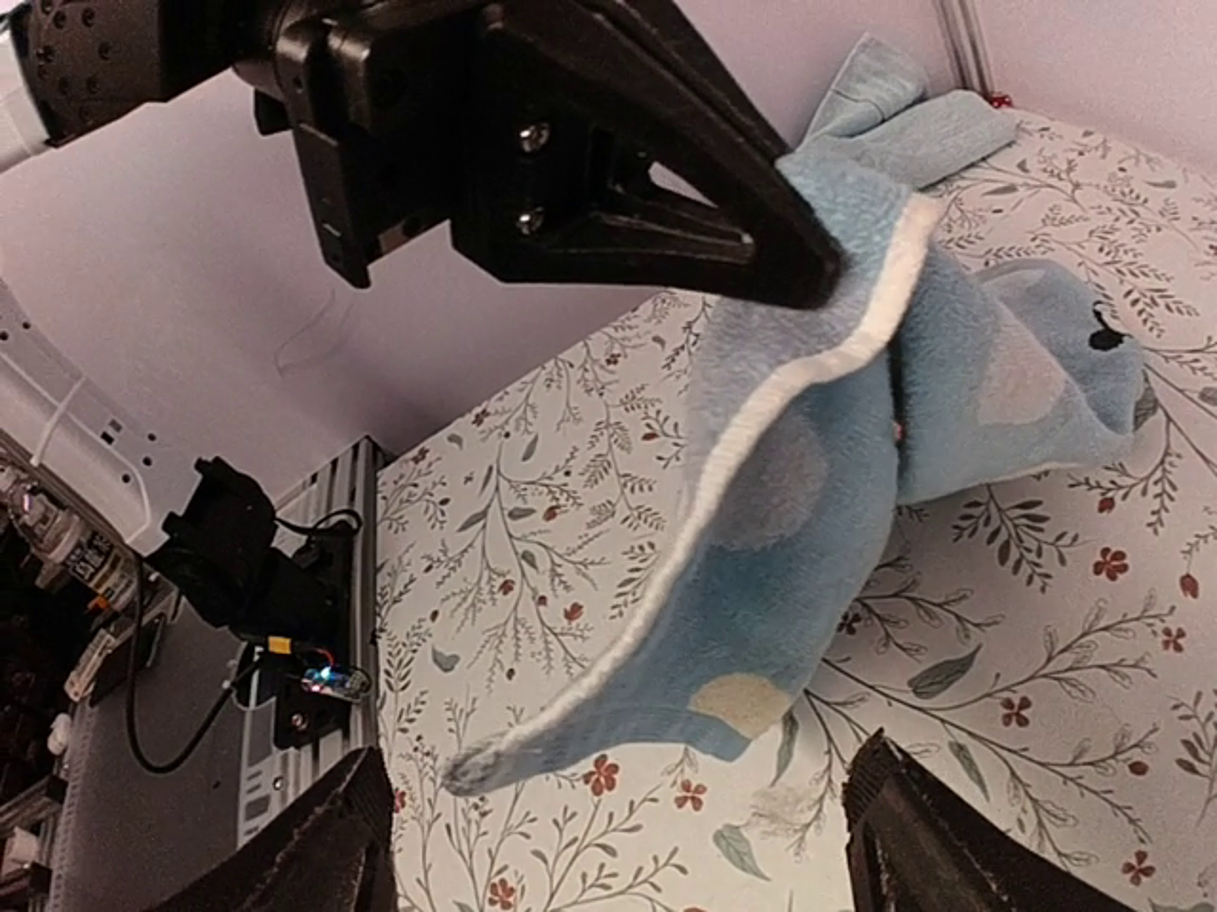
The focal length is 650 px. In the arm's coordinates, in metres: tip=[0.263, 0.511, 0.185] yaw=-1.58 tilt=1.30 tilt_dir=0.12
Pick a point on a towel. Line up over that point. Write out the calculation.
Towel: pixel (936, 380)
Spot straight below the gripper: (823, 889)
Offset right in the picture ≈ 0.075 m
Offset up in the picture ≈ 0.073 m
Picture right, in the arm's axes = (cos(yaw), sin(yaw)) = (cos(-1.58), sin(-1.58)) = (-0.009, -1.000)
Picture up, in the arm's axes = (-sin(yaw), cos(yaw)) = (1.000, -0.009)
Move = offset right * picture right + offset up * picture up = 0.075 * (-0.009, -1.000) + 0.073 * (1.000, -0.009) = (0.072, -0.076) m
Target = tip + move = (0.263, 0.511) + (0.072, -0.076) = (0.335, 0.435) m
Length of the move = sqrt(0.072^2 + (-0.076)^2) = 0.105 m
Lined up already (within 0.02 m)? 0.105 >= 0.02, so no
